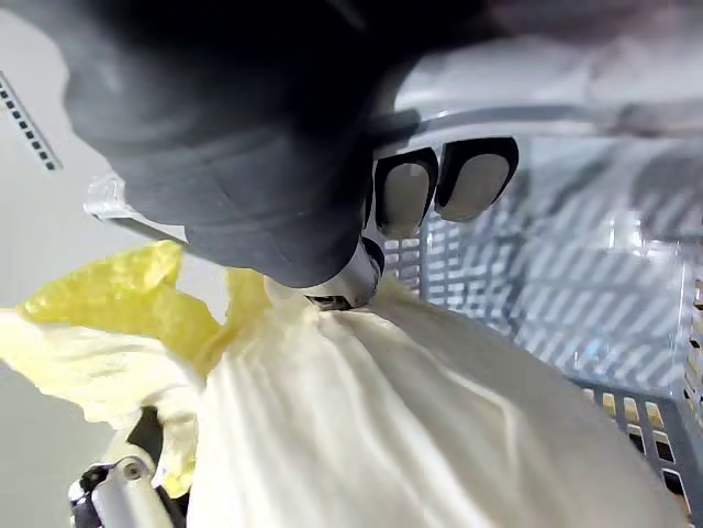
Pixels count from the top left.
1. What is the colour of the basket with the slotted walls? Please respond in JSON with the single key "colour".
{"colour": "grey"}
2. Let me check the distance from the cabbage at <386, 422> to the spot at <677, 316>. Measure in millimetres.
Straight line: 311 millimeters.
3. How far does the camera sit from the cabbage at <386, 422>? Measure in millimetres.
Depth: 72 millimeters.
4. I'd like the distance from the camera to the spot at <564, 206>. Measure in millimetres.
That's 275 millimeters.
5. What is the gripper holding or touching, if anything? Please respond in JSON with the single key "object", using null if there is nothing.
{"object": "a pale leafy vegetable that looks like a cabbage"}
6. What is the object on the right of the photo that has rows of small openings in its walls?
A plastic basket
7. From this vantage point, how far off is the spot at <357, 316>? Measure in millimetres.
Somewhere near 105 millimeters.
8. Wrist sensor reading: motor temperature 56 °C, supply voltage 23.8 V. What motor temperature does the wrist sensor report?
The wrist sensor reports a motor temperature of 56 °C.
